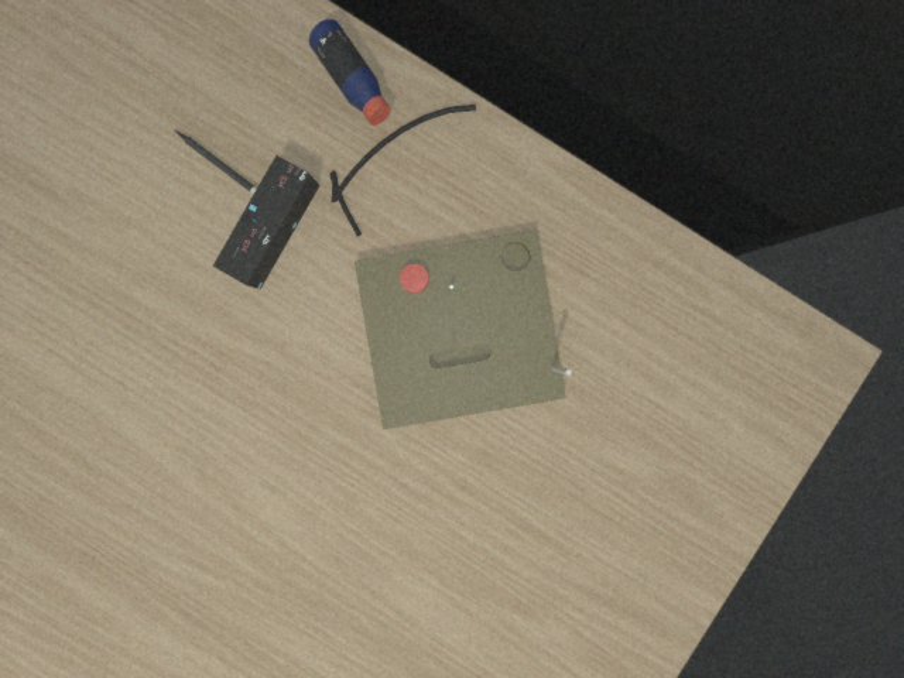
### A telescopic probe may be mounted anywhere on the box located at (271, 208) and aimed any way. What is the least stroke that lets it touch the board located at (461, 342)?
approx. 8.5 cm

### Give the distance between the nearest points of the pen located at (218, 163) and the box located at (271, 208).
approx. 0.8 cm

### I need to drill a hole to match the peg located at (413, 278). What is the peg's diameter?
approx. 3.3 cm

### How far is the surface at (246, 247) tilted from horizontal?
approx. 0 degrees

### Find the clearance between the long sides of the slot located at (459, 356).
approx. 2.0 cm

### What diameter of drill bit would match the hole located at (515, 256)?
approx. 3.4 cm

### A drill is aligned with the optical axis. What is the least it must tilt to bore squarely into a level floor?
approx. 0 degrees

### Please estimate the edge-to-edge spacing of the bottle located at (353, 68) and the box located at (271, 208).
approx. 9.1 cm

